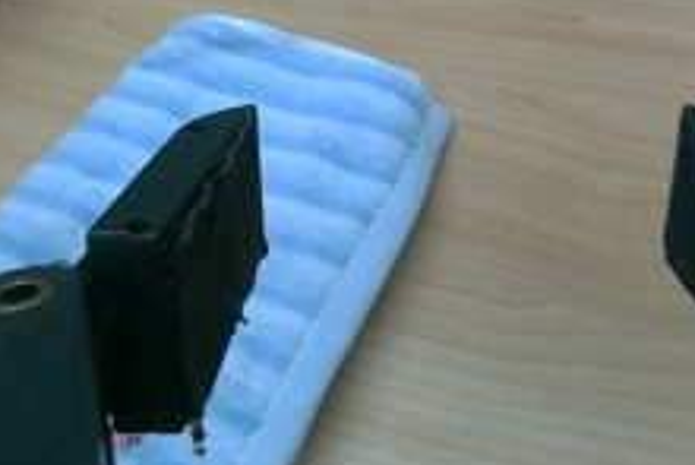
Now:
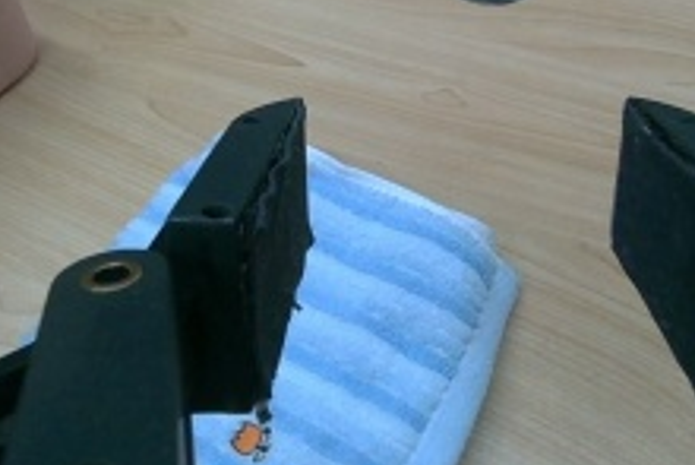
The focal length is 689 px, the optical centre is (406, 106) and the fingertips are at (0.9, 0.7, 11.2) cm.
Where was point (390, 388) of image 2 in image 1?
[339, 198]
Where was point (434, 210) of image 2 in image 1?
[371, 62]
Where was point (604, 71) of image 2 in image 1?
out of view
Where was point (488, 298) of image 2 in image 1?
[423, 127]
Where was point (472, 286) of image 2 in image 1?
[408, 116]
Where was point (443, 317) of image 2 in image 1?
[384, 139]
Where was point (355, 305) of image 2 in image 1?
[305, 139]
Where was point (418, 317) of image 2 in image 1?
[361, 142]
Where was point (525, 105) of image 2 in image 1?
out of view
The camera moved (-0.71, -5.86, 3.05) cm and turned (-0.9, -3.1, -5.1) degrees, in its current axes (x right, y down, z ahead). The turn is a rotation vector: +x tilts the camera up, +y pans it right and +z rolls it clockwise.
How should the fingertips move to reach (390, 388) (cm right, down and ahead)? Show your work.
Same point in image 1: (339, 198)
Lens distortion: small
Corrected for the turn = (339, 198) rotated by (0.9, 3.1, 5.1) degrees = (369, 182)
Shift in y = 182 - 388 = -206 px
Pixels from centre = 182 - 106 = 76 px
Depth = (focal length × move down - pixels from centre × move ahead) / shift = (689 × (-5.86) - 76 × 3.05) / (-206) = (-4037.54 - 231.8) / (-206) = -4269.34 / (-206) = 20.7 cm
Right of the camera = (x - centre x) × depth / focal length = (390 - 406) × 20.7 / 689 = -0.5 cm
Down from the camera = (y - centre y) × depth / focal length = (388 - 106) × 20.7 / 689 = 8.5 cm
From the fingertips = (right, down, depth) - fingertips = (-0.5, 8.5, 20.7) - (0.9, 0.7, 11.2) = (-1.4, 7.8, 9.5) cm
If I closed now, would that point be between the fingertips? no
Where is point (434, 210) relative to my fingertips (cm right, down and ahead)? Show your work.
Same point in image 1: (371, 62)
Lens distortion: small
Corrected for the turn = (371, 62) rotated by (0.9, 3.1, 5.1) degrees = (413, 50)
Shift in y = 50 - 210 = -160 px
Pixels from centre = 50 - 106 = -56 px
Depth = (focal length × move down - pixels from centre × move ahead) / shift = (689 × (-5.86) - (-56) × 3.05) / (-160) = (-4037.54 - (-170.8)) / (-160) = -3866.74 / (-160) = 24.2 cm
Right of the camera = (x - centre x) × depth / focal length = (434 - 406) × 24.2 / 689 = 1.0 cm
Down from the camera = (y - centre y) × depth / focal length = (210 - 106) × 24.2 / 689 = 3.7 cm
From the fingertips = (right, down, depth) - fingertips = (1.0, 3.7, 24.2) - (0.9, 0.7, 11.2) = (0.1, 3.0, 13.0) cm
If I closed now, would that point be between the fingertips? no
